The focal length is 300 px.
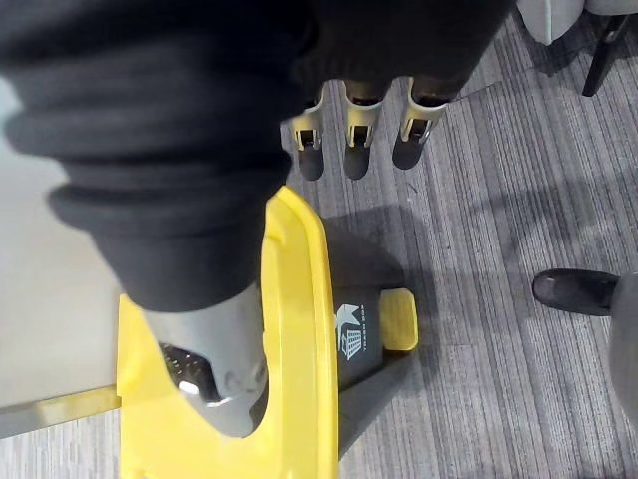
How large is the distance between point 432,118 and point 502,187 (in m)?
0.539

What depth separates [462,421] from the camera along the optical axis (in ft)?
1.783

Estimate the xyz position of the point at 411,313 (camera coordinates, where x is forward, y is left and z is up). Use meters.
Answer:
(0.583, -0.194, -0.121)

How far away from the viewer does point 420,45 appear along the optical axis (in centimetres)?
7.3

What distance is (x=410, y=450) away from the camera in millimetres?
577

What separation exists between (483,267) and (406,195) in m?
0.217

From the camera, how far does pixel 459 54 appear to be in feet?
0.257

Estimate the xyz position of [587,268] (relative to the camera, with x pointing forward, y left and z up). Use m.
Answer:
(0.491, -0.455, -0.029)

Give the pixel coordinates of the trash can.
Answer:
(363, 278)

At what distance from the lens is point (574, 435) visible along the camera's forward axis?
1.533 feet

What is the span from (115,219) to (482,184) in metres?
0.665

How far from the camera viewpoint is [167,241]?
5.3 cm

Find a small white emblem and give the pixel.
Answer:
(346,319)

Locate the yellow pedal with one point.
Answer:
(398, 321)

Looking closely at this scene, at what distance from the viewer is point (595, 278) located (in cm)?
46.0

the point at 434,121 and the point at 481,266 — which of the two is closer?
the point at 434,121

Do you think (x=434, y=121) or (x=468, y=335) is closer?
(x=434, y=121)

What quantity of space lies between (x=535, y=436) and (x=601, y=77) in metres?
0.581

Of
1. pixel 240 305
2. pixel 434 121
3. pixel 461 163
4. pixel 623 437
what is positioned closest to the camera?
pixel 240 305

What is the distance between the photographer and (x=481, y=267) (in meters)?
0.567
